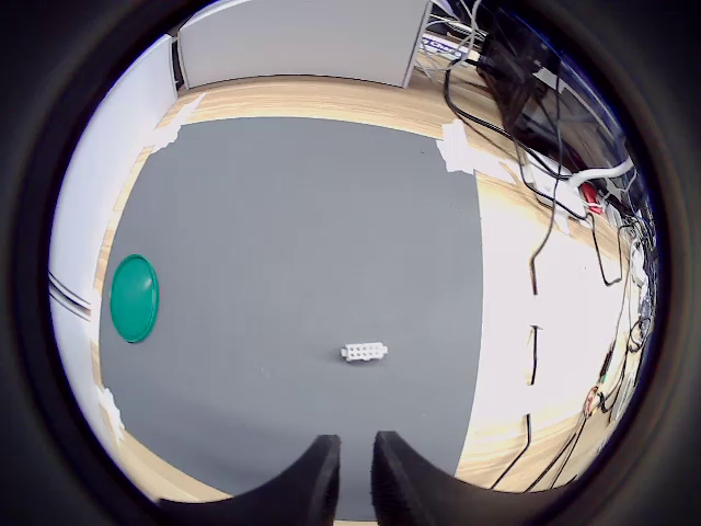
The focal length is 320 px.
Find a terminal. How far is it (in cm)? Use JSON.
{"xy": [364, 351], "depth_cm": 20.3}
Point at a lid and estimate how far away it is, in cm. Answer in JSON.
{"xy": [135, 299], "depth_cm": 21.3}
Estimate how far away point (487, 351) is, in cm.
23.0
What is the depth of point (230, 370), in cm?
21.0
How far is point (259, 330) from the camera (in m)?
0.222
